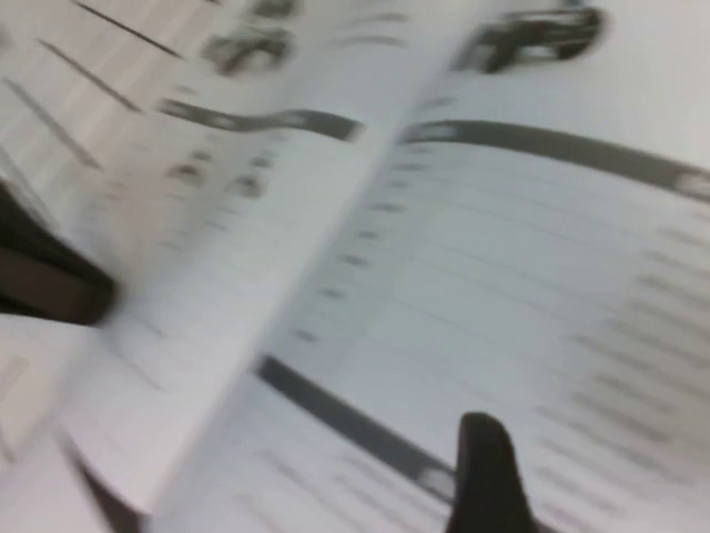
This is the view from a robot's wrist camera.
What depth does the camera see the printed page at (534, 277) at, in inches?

7.5 inches

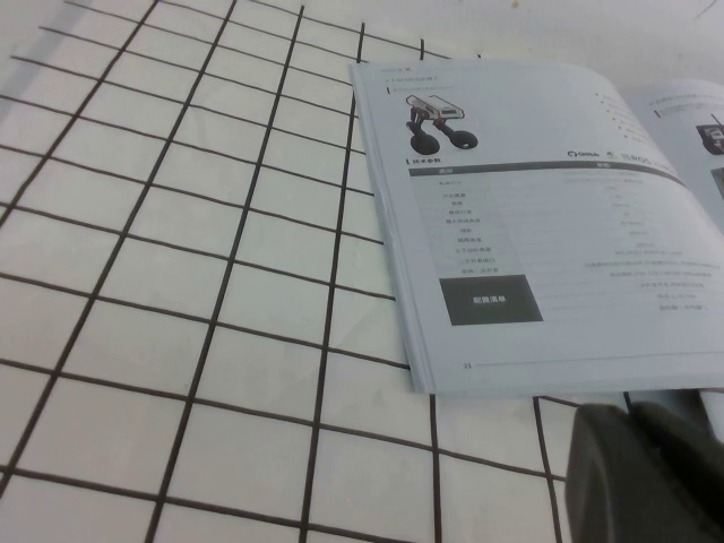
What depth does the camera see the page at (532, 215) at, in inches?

14.7 inches

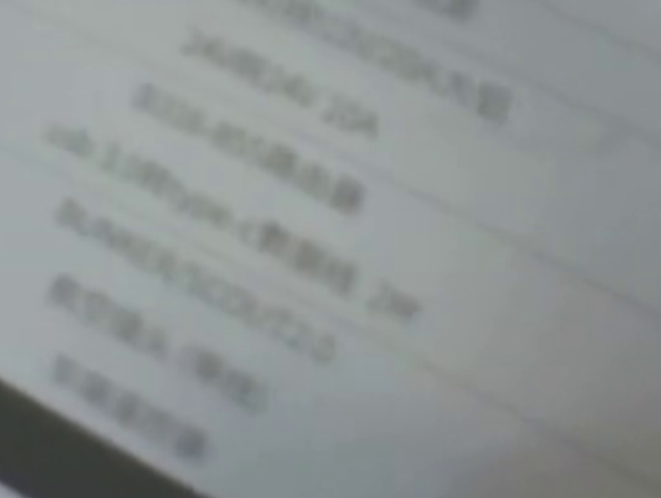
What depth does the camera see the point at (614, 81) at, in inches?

6.3 inches

